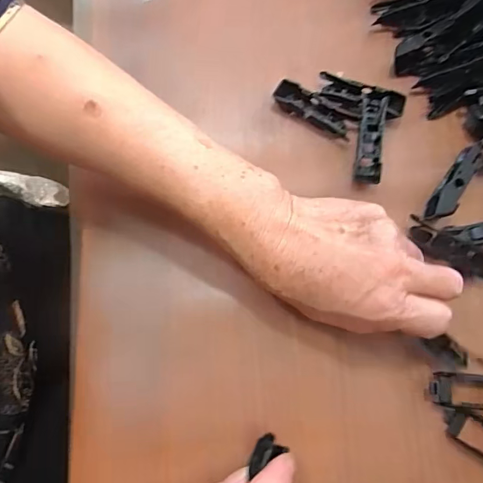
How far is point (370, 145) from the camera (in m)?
0.32
